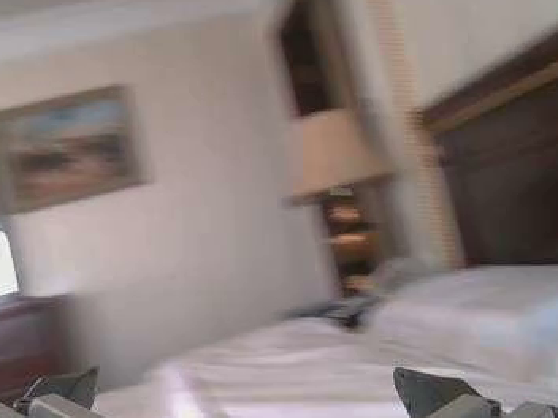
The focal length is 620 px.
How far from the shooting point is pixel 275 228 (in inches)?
142.52

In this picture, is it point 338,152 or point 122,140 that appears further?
point 122,140

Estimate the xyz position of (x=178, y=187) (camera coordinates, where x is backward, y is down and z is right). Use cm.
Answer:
(-353.8, -12.1, -57.9)

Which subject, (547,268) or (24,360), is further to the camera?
(24,360)

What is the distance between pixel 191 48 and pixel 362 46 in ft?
4.73

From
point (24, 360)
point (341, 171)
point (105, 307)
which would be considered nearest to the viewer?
point (341, 171)

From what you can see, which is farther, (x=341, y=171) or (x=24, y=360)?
(x=24, y=360)

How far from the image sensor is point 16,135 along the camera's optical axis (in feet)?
11.10

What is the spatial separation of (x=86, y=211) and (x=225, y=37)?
1298 mm

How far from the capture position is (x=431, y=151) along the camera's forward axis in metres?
1.95

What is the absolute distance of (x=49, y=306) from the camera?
2.93m

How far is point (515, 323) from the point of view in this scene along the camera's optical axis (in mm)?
1092

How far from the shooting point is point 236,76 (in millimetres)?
3655

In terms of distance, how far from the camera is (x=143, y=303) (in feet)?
11.30

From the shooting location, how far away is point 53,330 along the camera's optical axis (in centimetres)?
290.8

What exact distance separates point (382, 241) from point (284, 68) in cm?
155.7

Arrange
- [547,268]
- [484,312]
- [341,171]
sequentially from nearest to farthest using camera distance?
[484,312], [547,268], [341,171]

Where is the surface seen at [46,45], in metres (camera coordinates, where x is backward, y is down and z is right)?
(-3.458, -0.934, -1.319)

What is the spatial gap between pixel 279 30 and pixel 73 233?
160.5cm

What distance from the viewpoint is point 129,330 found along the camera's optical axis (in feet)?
11.21

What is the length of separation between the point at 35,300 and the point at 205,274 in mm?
943

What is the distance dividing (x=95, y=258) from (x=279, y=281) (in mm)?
1056

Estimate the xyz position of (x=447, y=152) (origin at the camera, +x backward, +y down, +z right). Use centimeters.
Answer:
(-191.7, -16.6, 49.9)
